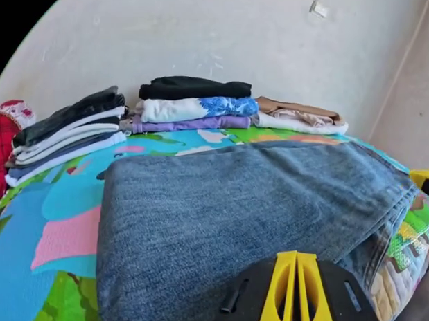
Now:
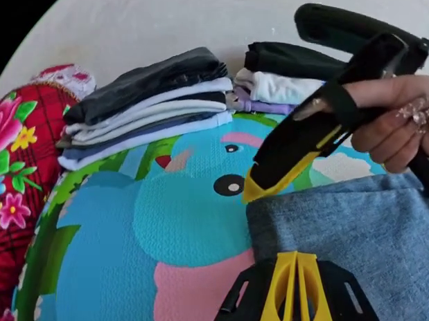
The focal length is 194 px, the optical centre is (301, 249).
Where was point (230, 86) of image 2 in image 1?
[123, 112]
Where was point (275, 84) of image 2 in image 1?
[159, 106]
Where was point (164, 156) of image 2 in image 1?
[73, 167]
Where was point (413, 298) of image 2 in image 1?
[227, 211]
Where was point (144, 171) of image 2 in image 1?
[58, 177]
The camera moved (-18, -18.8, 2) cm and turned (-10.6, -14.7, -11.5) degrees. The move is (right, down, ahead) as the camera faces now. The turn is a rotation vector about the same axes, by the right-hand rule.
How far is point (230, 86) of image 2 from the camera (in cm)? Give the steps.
In image 1: (123, 112)
Lens distortion: too large to triangulate
Estimated depth ~ 34.4 cm
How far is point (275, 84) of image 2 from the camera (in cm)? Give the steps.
In image 1: (159, 106)
Lens distortion: too large to triangulate
Estimated depth ~ 41.3 cm
